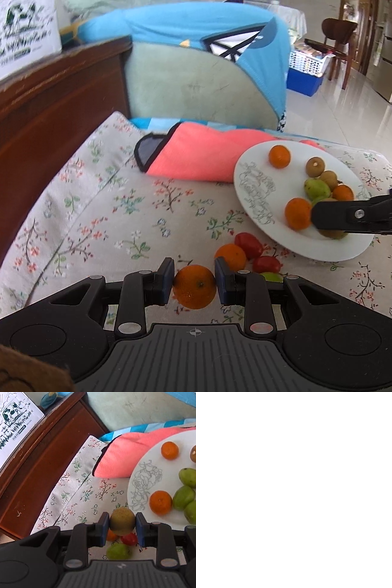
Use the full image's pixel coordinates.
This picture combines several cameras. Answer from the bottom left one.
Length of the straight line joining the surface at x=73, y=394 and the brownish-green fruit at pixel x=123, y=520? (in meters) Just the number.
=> 0.431
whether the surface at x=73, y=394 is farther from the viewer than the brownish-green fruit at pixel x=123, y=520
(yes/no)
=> yes
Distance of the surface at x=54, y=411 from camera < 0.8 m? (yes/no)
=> yes
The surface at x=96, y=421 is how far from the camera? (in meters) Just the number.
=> 0.508
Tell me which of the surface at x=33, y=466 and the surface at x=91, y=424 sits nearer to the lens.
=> surface at x=33, y=466
